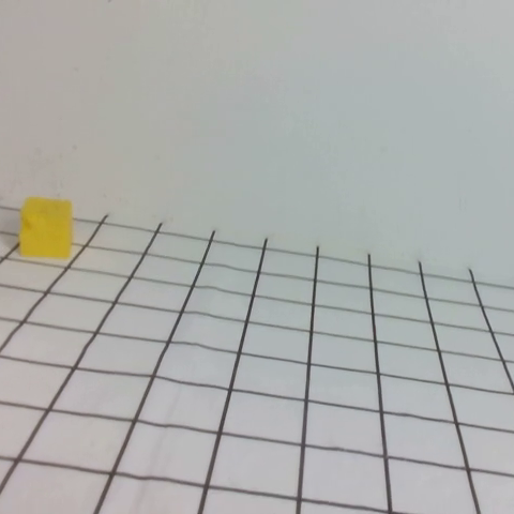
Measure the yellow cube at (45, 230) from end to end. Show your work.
Real size ≈ 4.6 cm
Opposite edges: (45, 256), (47, 199)
Apparent size = √((47 - 45)² + (256 - 199)²) = 57 px
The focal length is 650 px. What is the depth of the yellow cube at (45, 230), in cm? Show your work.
Distance = focal length × real size / apparent size = 650 × 4.6 / 57 = 52.5 cm
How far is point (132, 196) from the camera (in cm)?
58.2
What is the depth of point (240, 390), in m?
0.41
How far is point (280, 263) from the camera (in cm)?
55.0
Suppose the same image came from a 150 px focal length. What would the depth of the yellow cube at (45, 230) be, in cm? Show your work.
Distance = focal length × real size / apparent size = 150 × 4.6 / 57 = 12.1 cm
